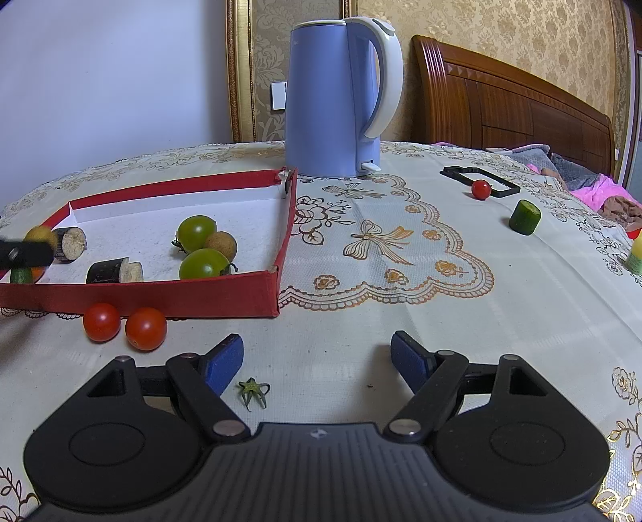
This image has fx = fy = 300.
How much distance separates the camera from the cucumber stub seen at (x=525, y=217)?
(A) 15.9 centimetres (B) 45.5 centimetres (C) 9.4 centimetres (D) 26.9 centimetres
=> D
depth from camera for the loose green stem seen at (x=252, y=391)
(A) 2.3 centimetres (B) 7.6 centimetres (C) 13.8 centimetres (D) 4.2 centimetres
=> C
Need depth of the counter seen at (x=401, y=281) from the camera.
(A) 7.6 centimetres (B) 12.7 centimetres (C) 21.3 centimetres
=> C
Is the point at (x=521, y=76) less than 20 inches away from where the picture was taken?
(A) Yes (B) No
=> B
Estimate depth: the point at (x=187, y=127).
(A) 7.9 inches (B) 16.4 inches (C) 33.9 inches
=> C
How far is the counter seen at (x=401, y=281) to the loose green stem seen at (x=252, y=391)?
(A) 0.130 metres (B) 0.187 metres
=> A
